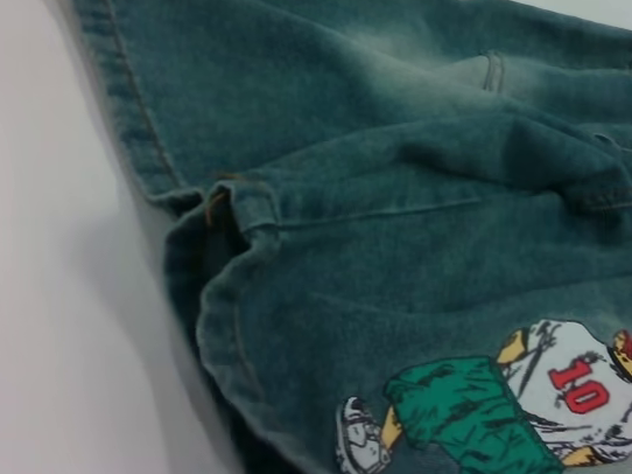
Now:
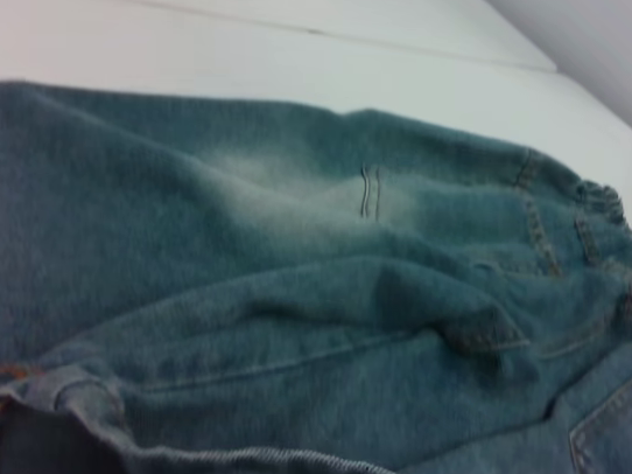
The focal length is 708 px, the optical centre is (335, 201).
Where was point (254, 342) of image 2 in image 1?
[398, 186]
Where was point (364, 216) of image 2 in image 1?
[487, 91]
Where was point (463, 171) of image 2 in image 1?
[576, 56]
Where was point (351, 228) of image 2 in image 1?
[475, 99]
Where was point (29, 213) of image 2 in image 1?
[201, 74]
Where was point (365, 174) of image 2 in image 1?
[485, 54]
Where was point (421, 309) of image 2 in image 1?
[544, 169]
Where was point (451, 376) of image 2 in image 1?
[571, 230]
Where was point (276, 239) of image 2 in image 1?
[409, 105]
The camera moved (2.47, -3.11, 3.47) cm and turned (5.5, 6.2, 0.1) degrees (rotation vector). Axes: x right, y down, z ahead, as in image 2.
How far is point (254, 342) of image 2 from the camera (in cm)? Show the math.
Same point in image 1: (398, 186)
Lens distortion: small
Without the rotation = (398, 186) rotated by (-5.5, -6.2, -0.1) degrees = (321, 254)
Disparity in y = 254 - 342 = -88 px
Pixels from centre = 254 - 201 = 53 px
Depth = (focal length × move down - pixels from centre × move ahead) / disparity = (708 × (-3.11) - 53 × 3.47) / (-88) = (-2201.88 - 183.91) / (-88) = -2385.79 / (-88) = 27.1 cm
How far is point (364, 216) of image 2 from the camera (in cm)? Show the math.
Same point in image 1: (487, 91)
Lens distortion: small
Without the rotation = (487, 91) rotated by (-5.5, -6.2, -0.1) degrees = (407, 161)
Disparity in y = 161 - 216 = -55 px
Pixels from centre = 161 - 201 = -40 px
Depth = (focal length × move down - pixels from centre × move ahead) / disparity = (708 × (-3.11) - (-40) × 3.47) / (-55) = (-2201.88 - (-138.8)) / (-55) = -2063.08 / (-55) = 37.5 cm
